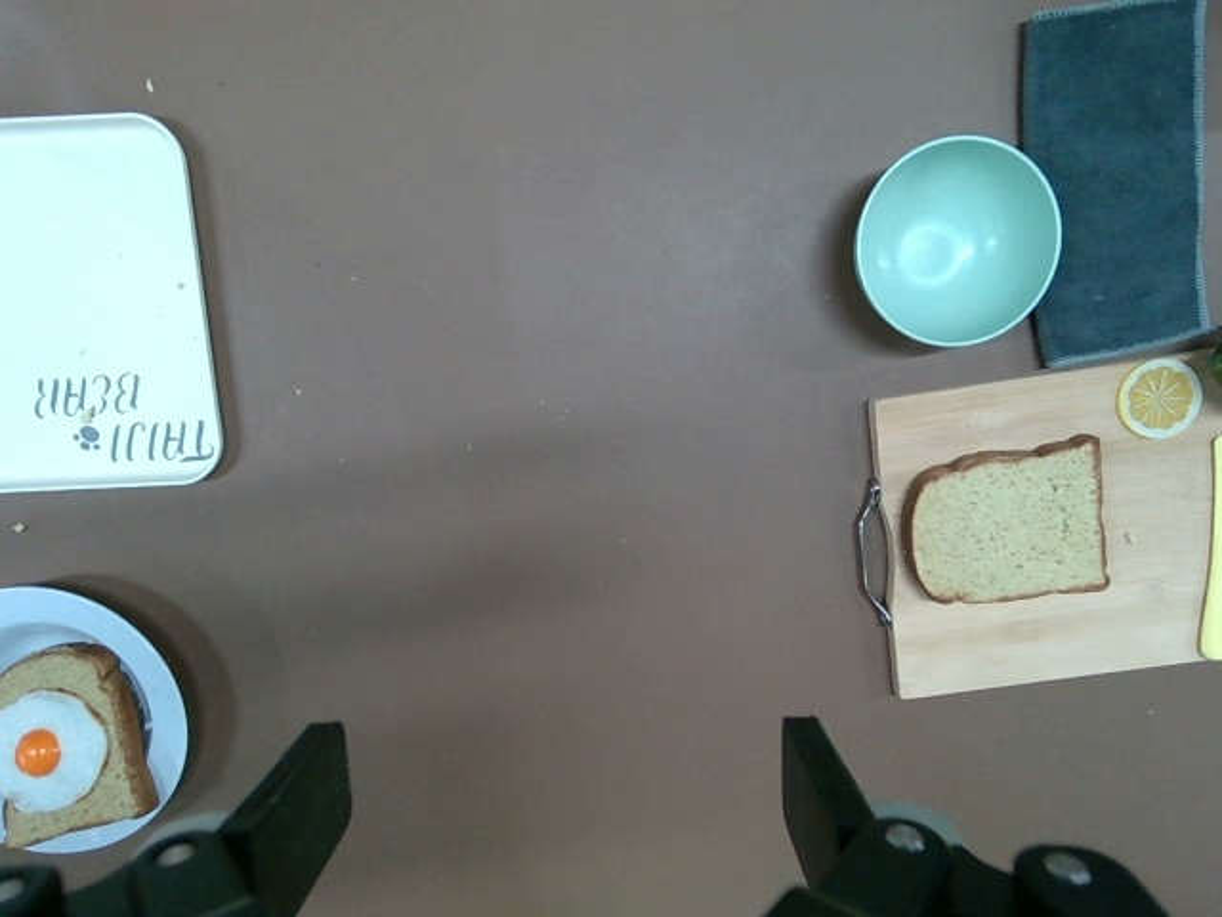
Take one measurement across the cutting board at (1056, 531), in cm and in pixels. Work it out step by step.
Actual size ≈ 23.6 cm
Opposite edges: (1036, 374), (1075, 676)
Size in the image = √((1075 − 1036)² + (676 − 374)²) = 305 px
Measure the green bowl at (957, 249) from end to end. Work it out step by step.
Actual size ≈ 13.4 cm
Opposite edges: (958, 136), (958, 344)
Size in the image = 344 − 136 = 208 px
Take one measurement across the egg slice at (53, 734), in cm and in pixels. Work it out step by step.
Actual size ≈ 8.9 cm
Opposite edges: (53, 692), (53, 809)
Size in the image = 809 − 692 = 117 px
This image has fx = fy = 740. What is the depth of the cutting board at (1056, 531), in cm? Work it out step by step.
Depth = focal length × actual size / size in the image = 740 × 23.6 / 305 = 57.3 cm
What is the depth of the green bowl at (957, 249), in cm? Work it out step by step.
Depth = focal length × actual size / size in the image = 740 × 13.4 / 208 = 47.7 cm
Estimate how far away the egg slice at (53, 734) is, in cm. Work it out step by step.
Depth = focal length × actual size / size in the image = 740 × 8.9 / 117 = 56.3 cm
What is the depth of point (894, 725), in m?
0.582
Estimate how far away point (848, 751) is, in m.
0.586
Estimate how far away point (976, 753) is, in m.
0.584
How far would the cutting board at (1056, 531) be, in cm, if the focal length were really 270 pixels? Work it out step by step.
Depth = focal length × actual size / size in the image = 270 × 23.6 / 305 = 20.9 cm
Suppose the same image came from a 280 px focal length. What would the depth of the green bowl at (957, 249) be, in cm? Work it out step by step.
Depth = focal length × actual size / size in the image = 280 × 13.4 / 208 = 18.0 cm
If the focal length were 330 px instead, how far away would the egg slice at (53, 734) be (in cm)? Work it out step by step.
Depth = focal length × actual size / size in the image = 330 × 8.9 / 117 = 25.1 cm
